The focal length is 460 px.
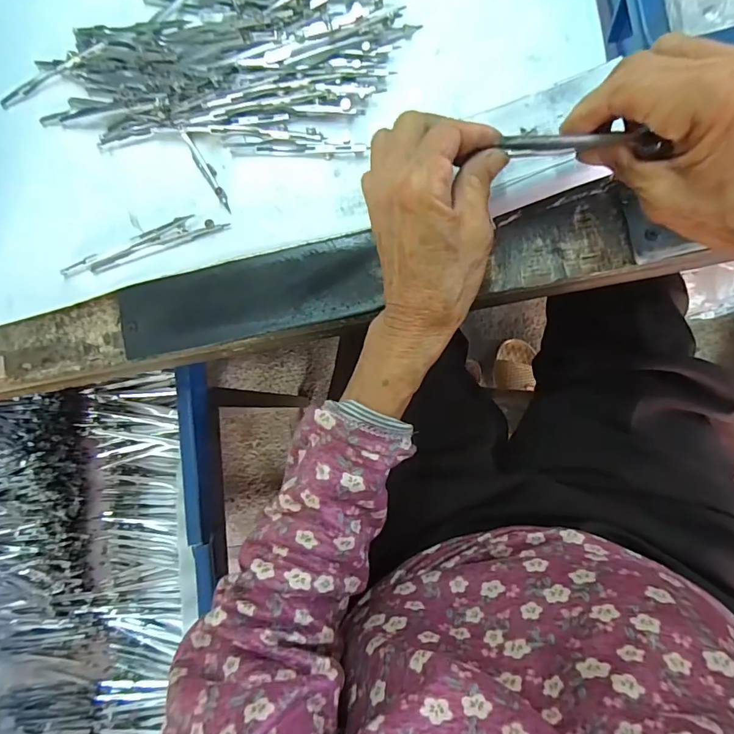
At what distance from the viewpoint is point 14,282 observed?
358 millimetres

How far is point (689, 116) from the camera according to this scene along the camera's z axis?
0.571 feet

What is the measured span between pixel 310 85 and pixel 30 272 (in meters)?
0.253

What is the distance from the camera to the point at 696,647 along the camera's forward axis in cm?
22.7

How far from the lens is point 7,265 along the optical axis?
364 mm

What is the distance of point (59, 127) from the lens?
1.210ft

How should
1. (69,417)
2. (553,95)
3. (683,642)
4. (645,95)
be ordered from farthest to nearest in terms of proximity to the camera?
(69,417)
(553,95)
(683,642)
(645,95)

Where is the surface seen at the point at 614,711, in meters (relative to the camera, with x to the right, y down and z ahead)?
(0.111, 0.154, 0.205)

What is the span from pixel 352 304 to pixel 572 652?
0.770 feet

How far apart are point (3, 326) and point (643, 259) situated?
46.1cm

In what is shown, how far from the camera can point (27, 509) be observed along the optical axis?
480 millimetres

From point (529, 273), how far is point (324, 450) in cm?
18.2

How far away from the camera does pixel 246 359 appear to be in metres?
1.047

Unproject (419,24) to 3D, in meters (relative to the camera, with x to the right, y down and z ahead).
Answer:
(0.040, -0.257, 0.337)

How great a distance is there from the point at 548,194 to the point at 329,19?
20.8cm

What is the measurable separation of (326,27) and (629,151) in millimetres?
239

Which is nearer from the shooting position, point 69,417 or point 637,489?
point 637,489

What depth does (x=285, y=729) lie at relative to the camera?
0.213 m

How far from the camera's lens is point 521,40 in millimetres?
329

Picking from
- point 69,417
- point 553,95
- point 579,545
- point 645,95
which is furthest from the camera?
point 69,417

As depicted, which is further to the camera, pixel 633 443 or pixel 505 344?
pixel 505 344

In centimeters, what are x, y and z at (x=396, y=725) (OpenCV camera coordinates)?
(1.3, 15.8, 20.5)

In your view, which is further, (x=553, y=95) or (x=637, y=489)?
(x=637, y=489)
